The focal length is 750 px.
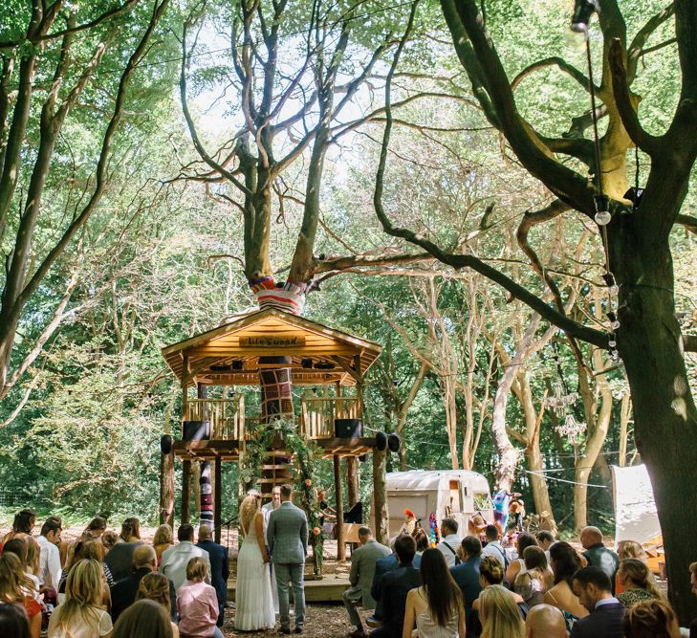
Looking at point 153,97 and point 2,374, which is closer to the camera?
point 2,374

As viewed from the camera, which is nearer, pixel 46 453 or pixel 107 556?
pixel 107 556

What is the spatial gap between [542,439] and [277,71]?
936 inches

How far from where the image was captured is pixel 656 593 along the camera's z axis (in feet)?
14.3

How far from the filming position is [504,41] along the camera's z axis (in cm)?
1888

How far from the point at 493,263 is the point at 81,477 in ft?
52.7

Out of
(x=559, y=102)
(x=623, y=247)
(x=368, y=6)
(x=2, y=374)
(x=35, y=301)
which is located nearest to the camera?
(x=623, y=247)

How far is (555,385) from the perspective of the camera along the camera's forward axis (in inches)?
1141

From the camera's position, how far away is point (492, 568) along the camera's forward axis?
5234 millimetres

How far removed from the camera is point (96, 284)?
26312 mm

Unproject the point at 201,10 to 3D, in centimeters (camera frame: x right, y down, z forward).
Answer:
(-314, -658, 1605)

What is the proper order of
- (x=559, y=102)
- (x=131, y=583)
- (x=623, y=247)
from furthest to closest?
(x=559, y=102)
(x=623, y=247)
(x=131, y=583)

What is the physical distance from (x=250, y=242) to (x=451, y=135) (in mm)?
8786

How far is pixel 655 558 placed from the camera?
47.8 feet

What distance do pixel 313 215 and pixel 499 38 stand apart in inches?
233

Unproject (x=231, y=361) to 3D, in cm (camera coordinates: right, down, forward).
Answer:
(-286, 103, 1847)

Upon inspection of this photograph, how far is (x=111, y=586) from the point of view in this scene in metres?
5.62

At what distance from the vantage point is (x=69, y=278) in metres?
24.0

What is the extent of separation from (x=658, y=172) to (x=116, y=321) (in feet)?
80.5

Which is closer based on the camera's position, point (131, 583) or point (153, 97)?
point (131, 583)

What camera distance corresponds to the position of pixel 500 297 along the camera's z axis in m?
27.6

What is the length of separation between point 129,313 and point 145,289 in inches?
187

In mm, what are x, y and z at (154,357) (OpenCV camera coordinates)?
(-7637, 1505, 29641)
